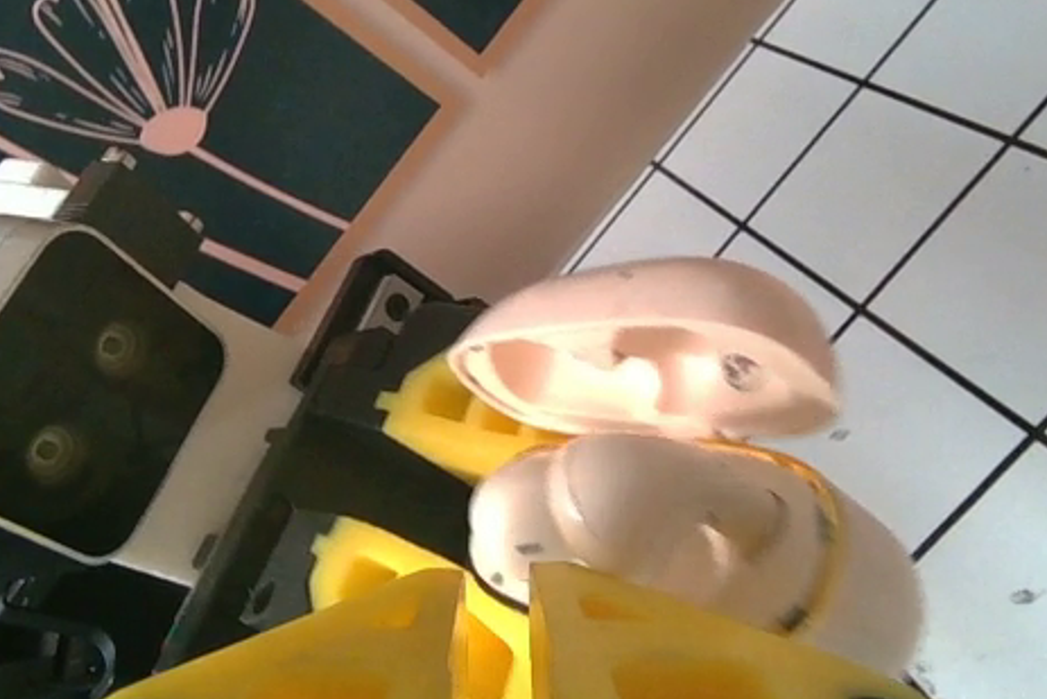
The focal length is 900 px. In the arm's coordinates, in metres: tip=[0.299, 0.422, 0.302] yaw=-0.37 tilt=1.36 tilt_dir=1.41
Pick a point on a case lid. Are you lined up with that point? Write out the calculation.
Case lid: pixel (681, 349)
Going straight down, the gripper lands: below the picture
Offset right in the picture ≈ 0.025 m
Offset up in the picture ≈ 0.025 m
Picture right, in the arm's axes = (cos(yaw), sin(yaw)) = (cos(-0.37), sin(-0.37)) = (0.932, -0.362)
Picture up, in the arm's axes = (-sin(yaw), cos(yaw)) = (0.362, 0.932)
Move = offset right * picture right + offset up * picture up = 0.025 * (0.932, -0.362) + 0.025 * (0.362, 0.932) = (0.032, 0.014) m
Goal = tip + move = (0.299, 0.422) + (0.032, 0.014) = (0.331, 0.436) m
Length of the move = sqrt(0.032^2 + 0.014^2) = 0.035 m
Lined up (within 0.02 m)? 0.035 >= 0.02, so no
